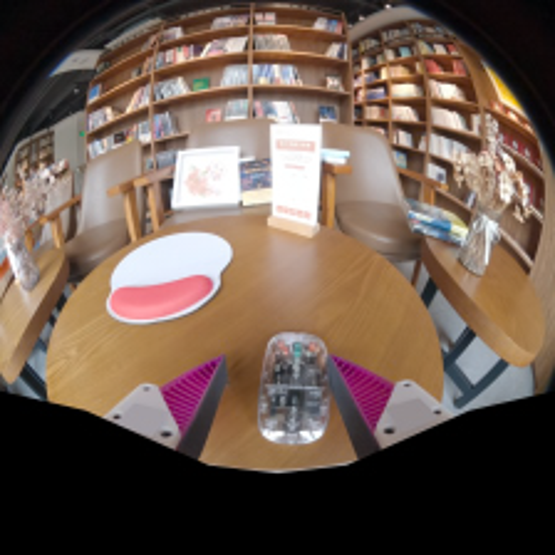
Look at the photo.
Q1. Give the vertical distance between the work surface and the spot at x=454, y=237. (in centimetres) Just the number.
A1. 1.7

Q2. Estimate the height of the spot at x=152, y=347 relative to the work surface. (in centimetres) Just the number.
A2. 0.0

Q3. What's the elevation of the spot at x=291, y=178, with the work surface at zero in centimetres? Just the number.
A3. 10.8

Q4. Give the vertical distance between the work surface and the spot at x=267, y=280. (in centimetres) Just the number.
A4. 0.0

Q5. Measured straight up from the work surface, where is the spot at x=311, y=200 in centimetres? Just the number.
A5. 7.2

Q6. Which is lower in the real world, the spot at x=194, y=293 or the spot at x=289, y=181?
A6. spot at x=194, y=293

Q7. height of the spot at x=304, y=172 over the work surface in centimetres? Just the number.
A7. 12.5

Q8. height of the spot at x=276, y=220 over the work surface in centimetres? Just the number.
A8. 1.6

